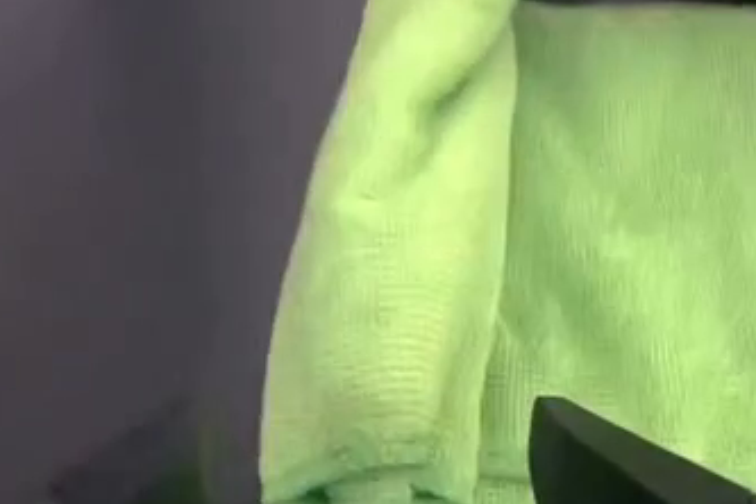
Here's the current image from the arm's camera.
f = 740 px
### Euclidean distance, fingertips → the thick folded strip at (400, 291)?
A) 7.0 cm
B) 4.2 cm
B

